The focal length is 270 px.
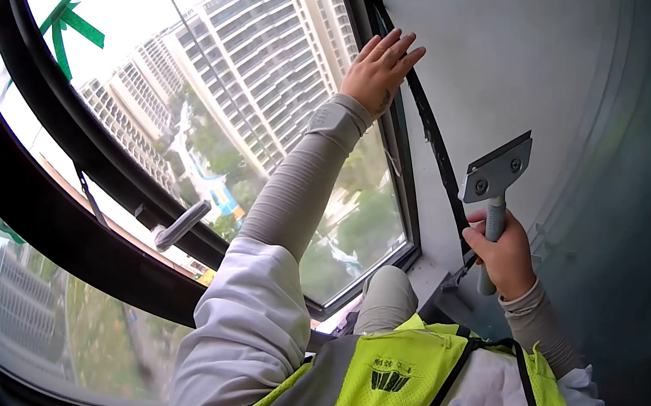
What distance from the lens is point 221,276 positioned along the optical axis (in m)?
0.24

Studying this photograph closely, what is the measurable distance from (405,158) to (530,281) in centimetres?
48.7

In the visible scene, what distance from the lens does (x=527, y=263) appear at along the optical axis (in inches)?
9.28

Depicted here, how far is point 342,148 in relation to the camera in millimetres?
333

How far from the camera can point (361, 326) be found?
592mm

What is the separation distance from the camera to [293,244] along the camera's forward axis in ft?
1.00

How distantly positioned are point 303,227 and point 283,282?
2.97 inches

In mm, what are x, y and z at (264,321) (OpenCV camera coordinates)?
(-52, 98, 204)

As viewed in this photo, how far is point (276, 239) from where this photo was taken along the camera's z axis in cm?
29.0

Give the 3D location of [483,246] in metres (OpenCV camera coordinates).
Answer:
(0.178, 0.052, 0.265)

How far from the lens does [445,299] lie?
1162 millimetres

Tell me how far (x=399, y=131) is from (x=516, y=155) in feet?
1.29

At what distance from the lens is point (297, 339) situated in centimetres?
24.0

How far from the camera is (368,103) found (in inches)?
13.09

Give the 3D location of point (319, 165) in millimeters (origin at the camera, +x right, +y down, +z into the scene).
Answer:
(-8, -44, 316)

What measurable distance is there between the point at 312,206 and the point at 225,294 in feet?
0.48
